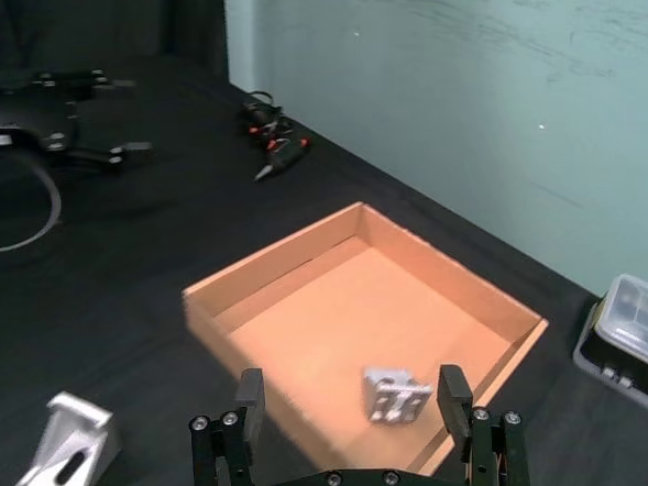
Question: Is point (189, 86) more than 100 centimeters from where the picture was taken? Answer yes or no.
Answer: no

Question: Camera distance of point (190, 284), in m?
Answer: approximately 0.373 meters

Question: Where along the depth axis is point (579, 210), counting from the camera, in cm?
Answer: approximately 67.8 centimeters

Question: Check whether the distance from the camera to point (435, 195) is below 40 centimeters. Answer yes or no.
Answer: no

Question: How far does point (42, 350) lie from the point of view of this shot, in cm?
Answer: approximately 30.4 centimeters

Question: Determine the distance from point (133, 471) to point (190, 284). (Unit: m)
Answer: approximately 0.155 meters

